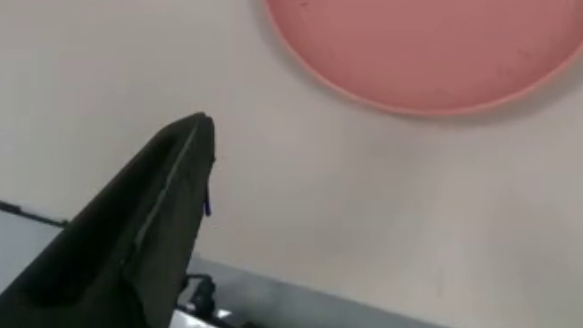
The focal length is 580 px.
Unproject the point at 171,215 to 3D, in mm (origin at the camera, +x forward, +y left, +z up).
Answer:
(104, 20, -9)

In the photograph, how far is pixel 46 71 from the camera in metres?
0.323

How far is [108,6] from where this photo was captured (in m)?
0.329

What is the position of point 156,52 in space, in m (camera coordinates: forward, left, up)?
(0.314, 0.068, 0.058)

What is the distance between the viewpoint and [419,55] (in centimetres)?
28.4

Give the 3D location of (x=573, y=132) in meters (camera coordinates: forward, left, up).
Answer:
(0.257, -0.134, 0.015)

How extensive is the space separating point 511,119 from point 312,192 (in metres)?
0.101

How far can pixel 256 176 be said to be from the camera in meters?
0.282

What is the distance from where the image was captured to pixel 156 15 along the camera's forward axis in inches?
12.65

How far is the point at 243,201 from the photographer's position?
0.279 m

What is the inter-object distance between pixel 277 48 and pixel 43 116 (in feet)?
0.397

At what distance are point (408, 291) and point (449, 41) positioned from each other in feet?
0.414

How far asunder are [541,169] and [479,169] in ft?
0.095

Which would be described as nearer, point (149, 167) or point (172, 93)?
point (149, 167)

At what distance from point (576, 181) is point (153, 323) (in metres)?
0.217

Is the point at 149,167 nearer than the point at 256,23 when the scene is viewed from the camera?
Yes

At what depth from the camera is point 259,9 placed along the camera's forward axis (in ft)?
1.019

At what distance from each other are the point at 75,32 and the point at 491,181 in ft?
0.752

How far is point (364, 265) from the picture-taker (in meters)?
0.258

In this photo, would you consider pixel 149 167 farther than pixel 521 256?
No

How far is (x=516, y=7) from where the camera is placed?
0.924 feet
